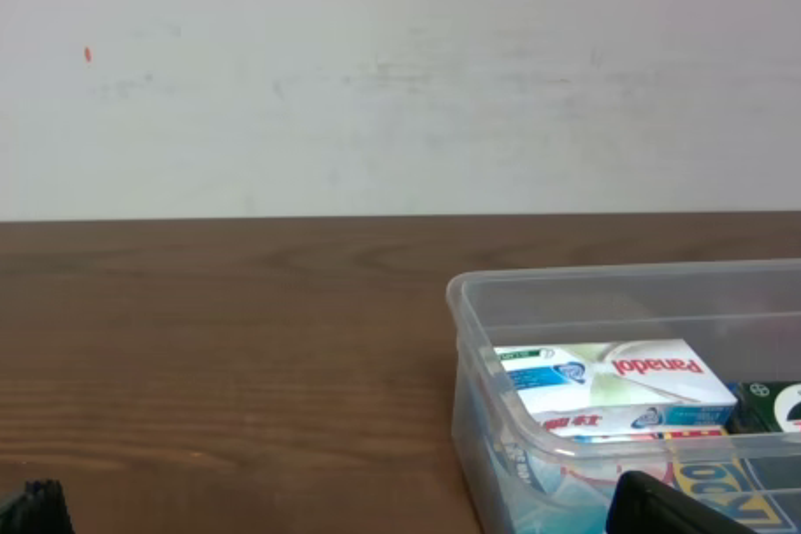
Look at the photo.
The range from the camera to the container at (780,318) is 0.325 m.
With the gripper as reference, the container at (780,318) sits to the right.
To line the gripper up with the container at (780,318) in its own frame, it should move 0.263 m right and 0.079 m down.
